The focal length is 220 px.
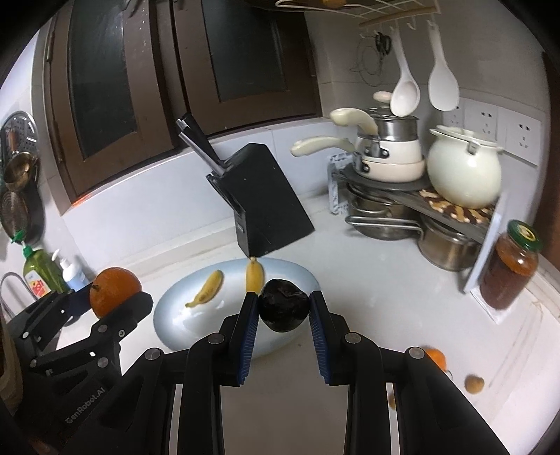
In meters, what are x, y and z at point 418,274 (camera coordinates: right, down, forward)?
(0.261, 0.066, 0.355)

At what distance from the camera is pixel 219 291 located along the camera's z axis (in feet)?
1.323

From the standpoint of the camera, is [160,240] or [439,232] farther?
[160,240]

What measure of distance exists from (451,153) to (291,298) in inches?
13.84

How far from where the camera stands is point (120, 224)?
1.366 ft

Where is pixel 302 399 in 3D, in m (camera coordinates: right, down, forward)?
(0.024, 0.204, 0.222)

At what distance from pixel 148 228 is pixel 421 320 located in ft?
1.969

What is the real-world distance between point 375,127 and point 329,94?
24.5cm

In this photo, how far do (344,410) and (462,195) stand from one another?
0.371 m

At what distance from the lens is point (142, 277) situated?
1.585 ft

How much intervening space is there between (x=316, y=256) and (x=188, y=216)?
12.34 inches

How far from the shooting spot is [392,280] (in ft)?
1.180

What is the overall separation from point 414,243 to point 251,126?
1.612 feet

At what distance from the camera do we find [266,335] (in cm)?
30.8

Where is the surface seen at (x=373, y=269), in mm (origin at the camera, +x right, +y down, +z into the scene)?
(175, 56, 393)

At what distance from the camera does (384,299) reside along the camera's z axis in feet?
1.082

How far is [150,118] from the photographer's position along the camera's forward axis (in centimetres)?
35.1

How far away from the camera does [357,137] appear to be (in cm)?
41.2

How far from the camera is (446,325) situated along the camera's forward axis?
254 millimetres

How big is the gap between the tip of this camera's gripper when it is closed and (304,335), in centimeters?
20.8

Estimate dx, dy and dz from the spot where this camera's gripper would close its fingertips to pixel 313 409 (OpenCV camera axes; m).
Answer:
(0.036, 0.174, 0.078)

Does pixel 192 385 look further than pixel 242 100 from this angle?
No

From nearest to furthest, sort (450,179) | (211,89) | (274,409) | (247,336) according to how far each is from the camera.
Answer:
(247,336), (274,409), (450,179), (211,89)

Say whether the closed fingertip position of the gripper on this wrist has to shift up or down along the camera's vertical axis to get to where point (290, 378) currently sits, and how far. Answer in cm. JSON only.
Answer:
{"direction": "down", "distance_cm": 15.0}

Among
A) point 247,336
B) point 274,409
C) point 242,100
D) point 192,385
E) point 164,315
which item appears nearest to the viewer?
point 192,385

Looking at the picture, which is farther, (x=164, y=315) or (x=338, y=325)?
(x=164, y=315)

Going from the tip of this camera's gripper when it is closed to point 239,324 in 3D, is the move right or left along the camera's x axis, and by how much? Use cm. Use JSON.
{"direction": "left", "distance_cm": 2.0}
